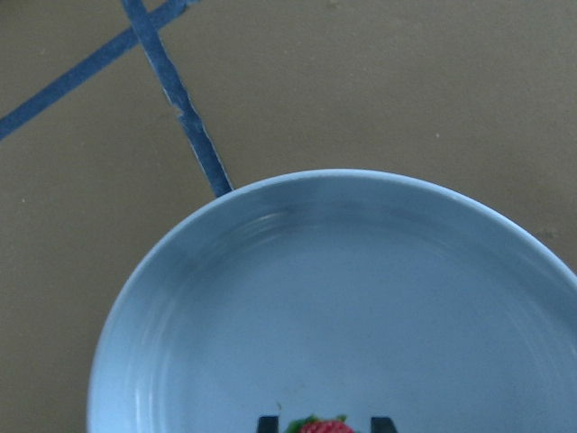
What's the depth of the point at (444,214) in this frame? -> About 145 mm from the camera.
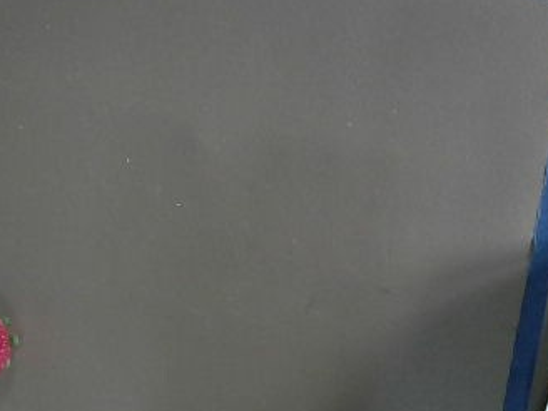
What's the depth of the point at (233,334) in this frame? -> About 334 mm from the camera.
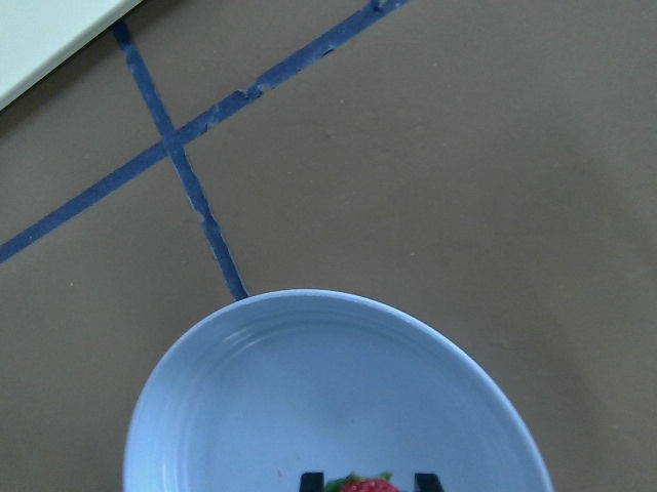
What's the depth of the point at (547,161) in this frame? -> About 199 mm from the camera.
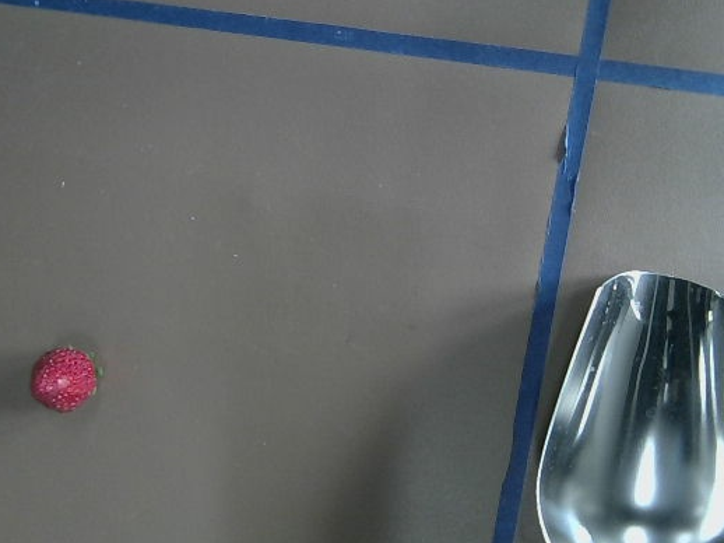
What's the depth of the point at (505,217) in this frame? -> About 314 mm from the camera.
